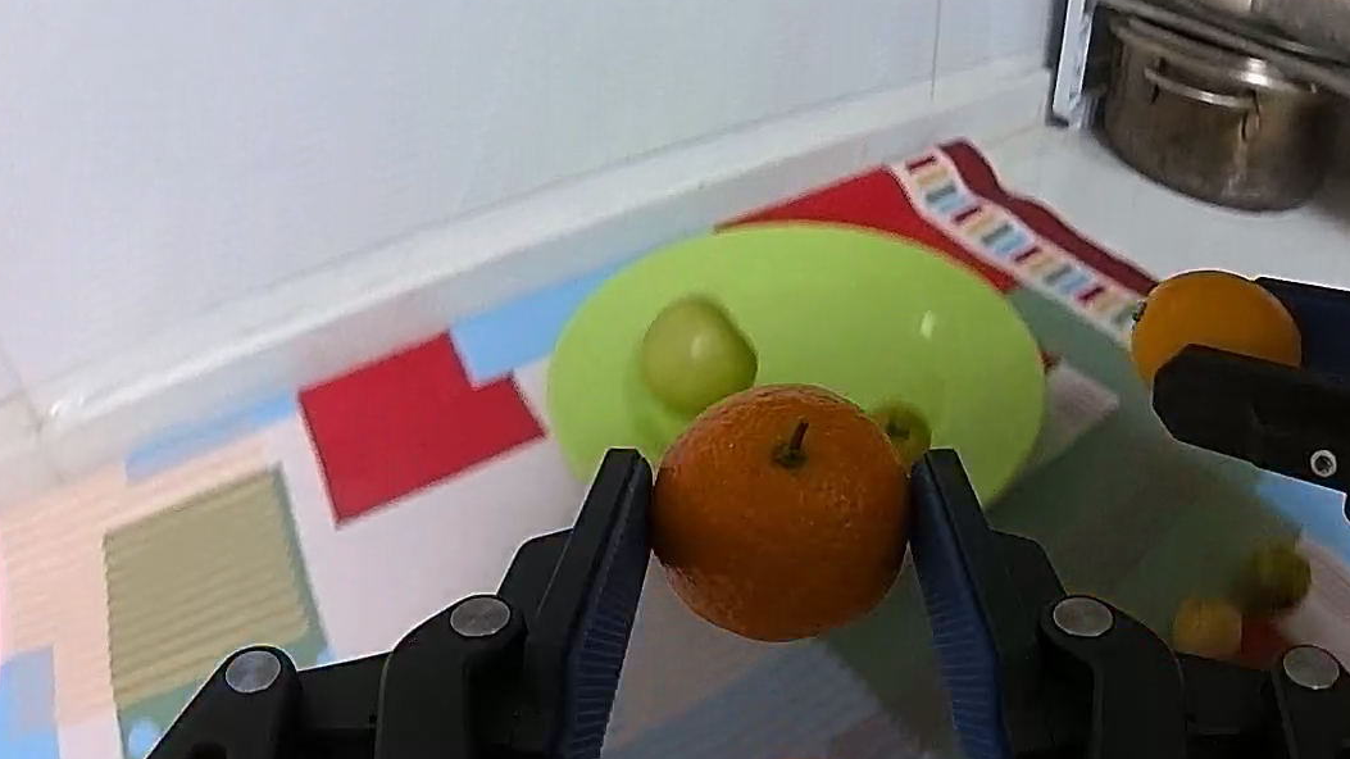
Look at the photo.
[request] Moving straight from the camera at a steady speed, which of the green apple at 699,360 or the orange at 785,487 would be reached later?
[reply] the green apple
[request] If both were identical tools, which would look larger to this wrist camera, the green apple or the orange at 785,487?
[reply] the orange
